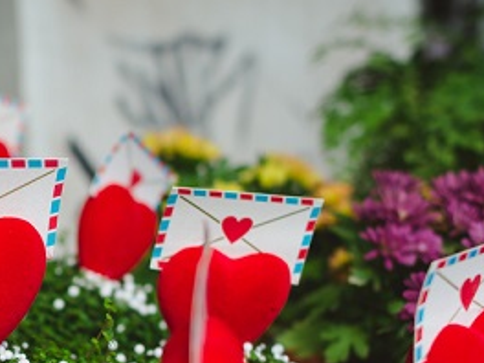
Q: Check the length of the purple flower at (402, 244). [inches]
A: 1.9
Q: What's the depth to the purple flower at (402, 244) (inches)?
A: 37.1
